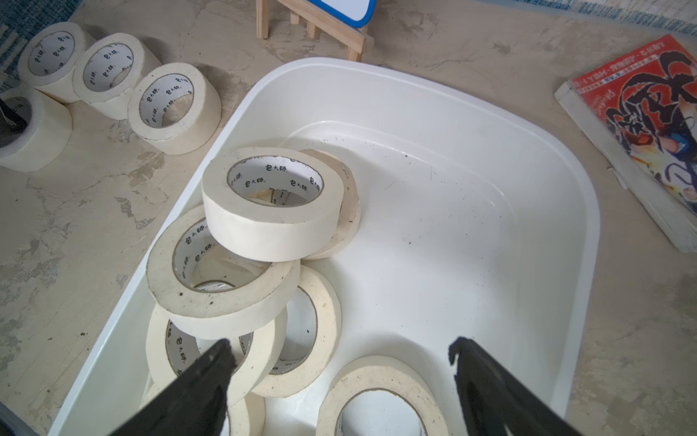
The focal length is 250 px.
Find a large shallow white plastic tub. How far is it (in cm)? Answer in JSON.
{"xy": [471, 227], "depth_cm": 28.3}
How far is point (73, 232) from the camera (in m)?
0.347
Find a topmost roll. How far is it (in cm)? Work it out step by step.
Pixel: (271, 227)
Endpoints: (202, 196), (339, 213)
Apparent size = sqrt((339 - 202)^2 + (213 - 196)^2) = 138 px
True size: about 10.3 cm
Distance = focal length * true size / apparent size = 250 * 10.3 / 138 = 18.7 cm
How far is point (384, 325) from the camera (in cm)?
26.9
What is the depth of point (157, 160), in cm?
36.4
